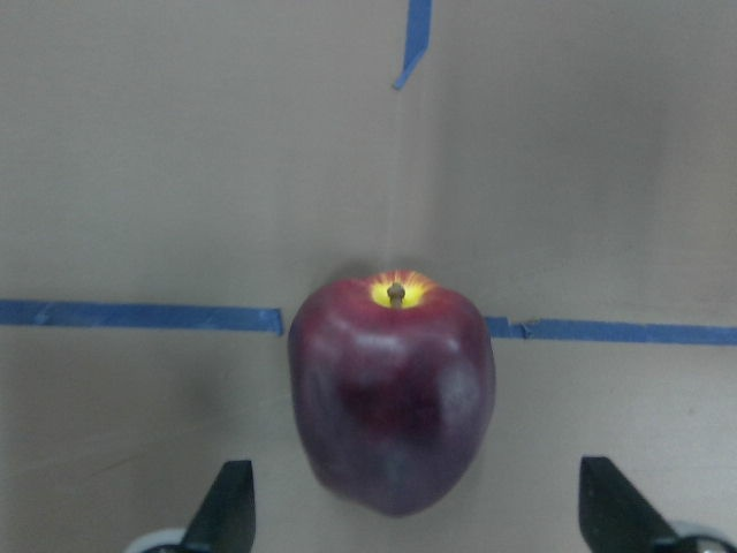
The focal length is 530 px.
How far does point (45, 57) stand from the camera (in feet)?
0.626

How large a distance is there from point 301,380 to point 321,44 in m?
0.130

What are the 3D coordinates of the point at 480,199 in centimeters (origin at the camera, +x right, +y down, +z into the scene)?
(4.8, -3.4, 23.2)

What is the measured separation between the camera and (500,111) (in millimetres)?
229

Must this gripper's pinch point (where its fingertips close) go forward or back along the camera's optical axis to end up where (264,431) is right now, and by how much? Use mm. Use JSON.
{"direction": "forward", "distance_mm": 66}

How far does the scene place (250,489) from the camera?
0.143 meters

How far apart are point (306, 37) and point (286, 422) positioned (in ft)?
0.515

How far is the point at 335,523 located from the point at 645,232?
196mm

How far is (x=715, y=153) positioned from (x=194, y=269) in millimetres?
245

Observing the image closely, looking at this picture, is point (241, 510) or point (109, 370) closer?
point (241, 510)

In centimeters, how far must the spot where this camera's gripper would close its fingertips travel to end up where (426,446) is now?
1.5

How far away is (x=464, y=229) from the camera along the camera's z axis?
233 mm

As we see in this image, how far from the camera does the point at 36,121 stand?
0.193 metres

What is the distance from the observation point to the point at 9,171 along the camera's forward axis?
0.193 meters

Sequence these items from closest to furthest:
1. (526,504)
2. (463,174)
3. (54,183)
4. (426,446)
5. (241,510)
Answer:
(241,510)
(426,446)
(54,183)
(463,174)
(526,504)

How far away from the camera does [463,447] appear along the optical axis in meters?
0.183

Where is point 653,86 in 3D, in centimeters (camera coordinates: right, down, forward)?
(12.8, -8.7, 24.2)

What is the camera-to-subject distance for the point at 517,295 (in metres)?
0.242

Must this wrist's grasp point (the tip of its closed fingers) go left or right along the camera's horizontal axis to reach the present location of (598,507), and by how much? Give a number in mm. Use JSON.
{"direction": "right", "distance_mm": 44}

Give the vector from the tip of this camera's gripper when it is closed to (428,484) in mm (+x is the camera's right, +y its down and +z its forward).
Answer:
(7, 13, 22)

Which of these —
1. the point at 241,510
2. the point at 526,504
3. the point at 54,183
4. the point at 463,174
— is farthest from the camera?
the point at 526,504

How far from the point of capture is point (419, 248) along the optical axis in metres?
0.230

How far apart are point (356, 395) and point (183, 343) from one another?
0.277ft

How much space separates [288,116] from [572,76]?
4.94 inches

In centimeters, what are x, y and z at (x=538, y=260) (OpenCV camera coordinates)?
(7.6, -0.8, 24.2)

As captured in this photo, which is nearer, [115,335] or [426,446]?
[426,446]

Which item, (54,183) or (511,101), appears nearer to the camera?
(54,183)
